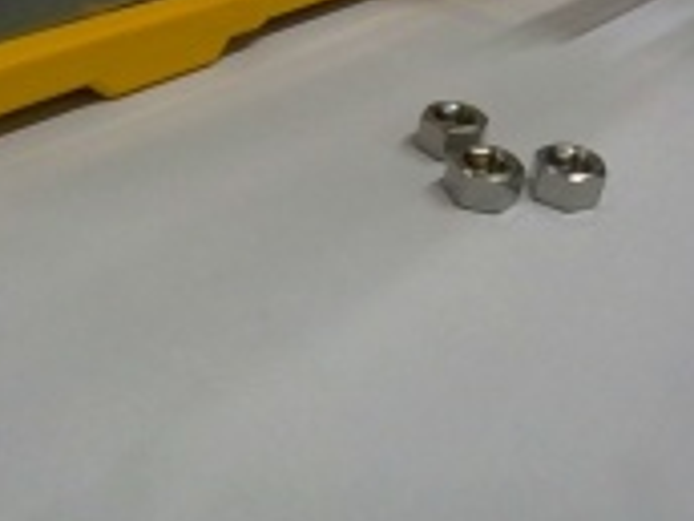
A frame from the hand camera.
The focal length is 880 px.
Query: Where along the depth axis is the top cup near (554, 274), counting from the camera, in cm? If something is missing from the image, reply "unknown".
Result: unknown
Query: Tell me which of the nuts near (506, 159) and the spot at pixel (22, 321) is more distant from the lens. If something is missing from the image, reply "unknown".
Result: the nuts near (506, 159)
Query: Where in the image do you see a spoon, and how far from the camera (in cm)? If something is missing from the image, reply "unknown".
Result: unknown
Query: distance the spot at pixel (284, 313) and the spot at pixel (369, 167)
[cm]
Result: 8 centimetres
